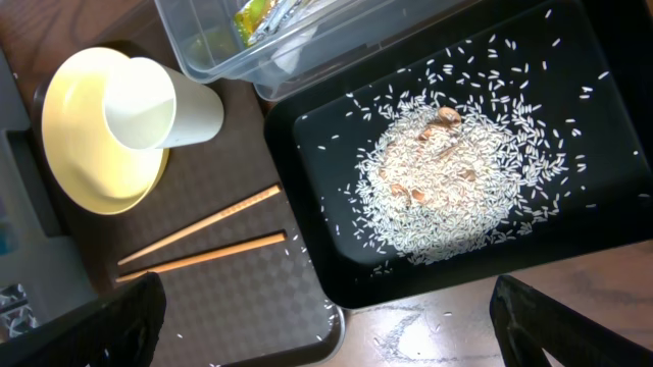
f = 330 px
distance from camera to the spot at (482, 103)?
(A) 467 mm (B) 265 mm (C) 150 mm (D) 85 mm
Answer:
(B)
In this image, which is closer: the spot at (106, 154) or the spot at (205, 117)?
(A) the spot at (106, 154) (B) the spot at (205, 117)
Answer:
(B)
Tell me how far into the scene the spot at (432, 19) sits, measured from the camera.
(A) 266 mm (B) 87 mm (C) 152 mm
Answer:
(A)
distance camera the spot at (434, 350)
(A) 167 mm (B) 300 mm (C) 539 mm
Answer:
(B)
